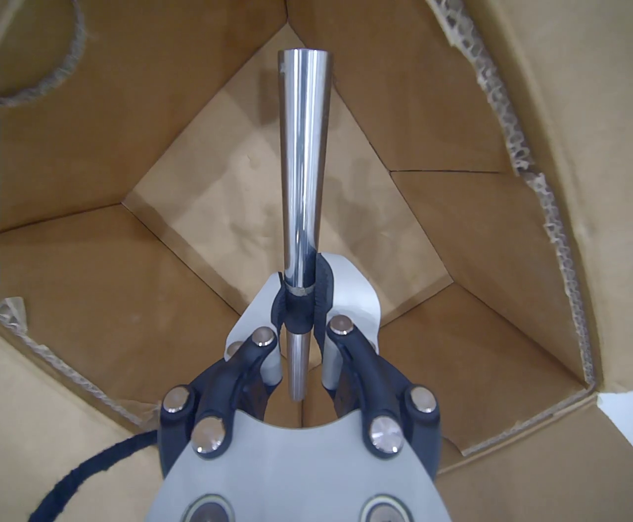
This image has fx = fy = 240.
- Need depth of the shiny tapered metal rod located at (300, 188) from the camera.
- 92 millimeters
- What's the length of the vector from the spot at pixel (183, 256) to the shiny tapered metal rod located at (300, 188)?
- 200 millimeters
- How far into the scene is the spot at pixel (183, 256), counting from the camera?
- 247 millimeters
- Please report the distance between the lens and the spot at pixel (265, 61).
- 181 millimeters
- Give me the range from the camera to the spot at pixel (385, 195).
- 227 millimeters
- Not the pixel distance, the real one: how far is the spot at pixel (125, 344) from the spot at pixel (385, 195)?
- 236 millimeters
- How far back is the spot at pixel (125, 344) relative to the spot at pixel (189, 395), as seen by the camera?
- 83 millimeters
